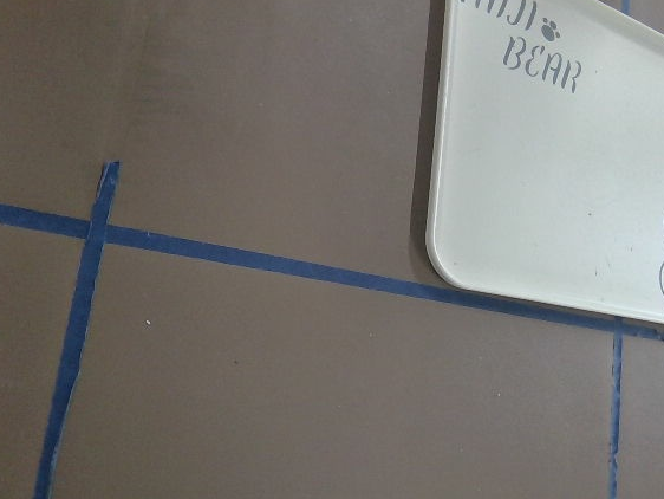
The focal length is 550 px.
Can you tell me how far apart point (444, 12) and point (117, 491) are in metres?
0.376

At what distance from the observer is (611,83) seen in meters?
0.473

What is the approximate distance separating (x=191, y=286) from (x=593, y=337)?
31.7cm

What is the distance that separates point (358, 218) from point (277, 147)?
0.069 meters

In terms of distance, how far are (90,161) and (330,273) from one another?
149mm

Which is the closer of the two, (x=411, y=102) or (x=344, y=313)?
(x=344, y=313)

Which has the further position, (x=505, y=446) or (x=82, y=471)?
(x=505, y=446)

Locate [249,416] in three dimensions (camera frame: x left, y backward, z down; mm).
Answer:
(47, -314, 95)

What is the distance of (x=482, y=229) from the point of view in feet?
1.299

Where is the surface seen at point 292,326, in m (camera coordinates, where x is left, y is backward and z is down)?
(0.024, -0.331, 0.047)

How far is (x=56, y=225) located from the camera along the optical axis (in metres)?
0.286

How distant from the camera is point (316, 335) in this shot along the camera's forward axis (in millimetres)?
336

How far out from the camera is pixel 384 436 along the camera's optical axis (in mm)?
348

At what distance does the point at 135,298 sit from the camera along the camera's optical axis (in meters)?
0.297

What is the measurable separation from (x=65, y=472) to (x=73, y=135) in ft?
0.563

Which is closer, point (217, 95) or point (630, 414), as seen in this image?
point (217, 95)

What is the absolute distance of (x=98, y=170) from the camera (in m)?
0.297

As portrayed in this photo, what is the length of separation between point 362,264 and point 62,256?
0.172m

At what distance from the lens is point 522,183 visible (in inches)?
16.45

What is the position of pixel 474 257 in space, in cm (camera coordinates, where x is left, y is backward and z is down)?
(-10.2, -39.0, 0.5)

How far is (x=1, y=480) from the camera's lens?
0.264 meters

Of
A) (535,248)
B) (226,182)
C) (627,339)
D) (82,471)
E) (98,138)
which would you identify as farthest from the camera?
(627,339)

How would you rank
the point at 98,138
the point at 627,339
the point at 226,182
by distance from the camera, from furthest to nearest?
the point at 627,339, the point at 226,182, the point at 98,138
